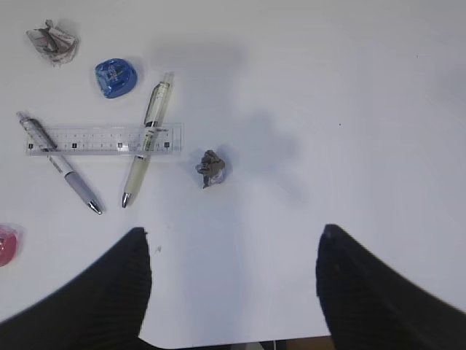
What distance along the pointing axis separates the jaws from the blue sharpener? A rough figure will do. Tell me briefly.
0.29 m from the fingertips.
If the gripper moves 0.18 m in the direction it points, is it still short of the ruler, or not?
Yes
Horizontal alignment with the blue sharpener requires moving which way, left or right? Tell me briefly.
Left, that's it.
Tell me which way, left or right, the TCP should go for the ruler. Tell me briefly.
The ruler? left.
